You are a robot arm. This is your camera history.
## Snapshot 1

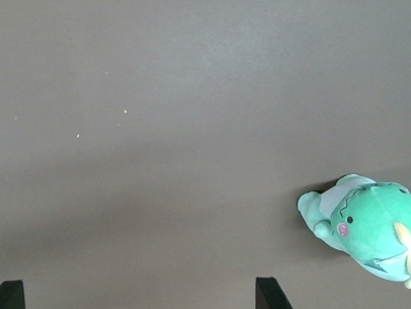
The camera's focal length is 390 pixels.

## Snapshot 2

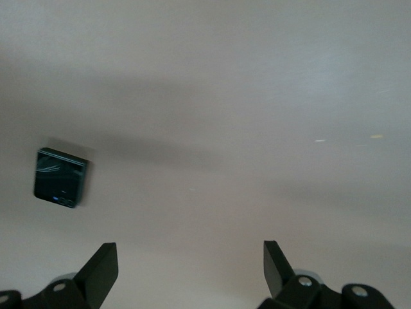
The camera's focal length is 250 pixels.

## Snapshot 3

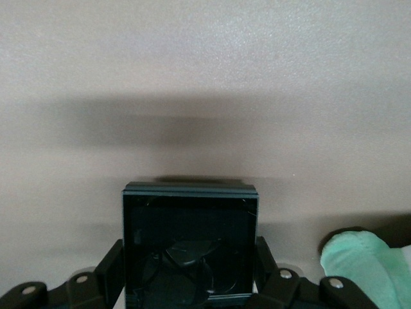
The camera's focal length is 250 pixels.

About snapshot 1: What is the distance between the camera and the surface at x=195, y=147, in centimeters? 59.5
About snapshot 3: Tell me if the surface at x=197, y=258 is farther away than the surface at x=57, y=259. No.
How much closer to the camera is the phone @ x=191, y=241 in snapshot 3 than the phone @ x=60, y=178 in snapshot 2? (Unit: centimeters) 25.3
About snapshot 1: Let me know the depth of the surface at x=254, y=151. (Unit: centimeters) 60.2
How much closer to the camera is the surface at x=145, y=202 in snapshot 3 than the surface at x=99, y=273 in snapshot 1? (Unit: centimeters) 48.5
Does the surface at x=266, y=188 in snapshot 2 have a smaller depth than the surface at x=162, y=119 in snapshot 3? No.
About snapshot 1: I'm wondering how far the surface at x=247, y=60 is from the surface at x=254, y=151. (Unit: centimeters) 13.6
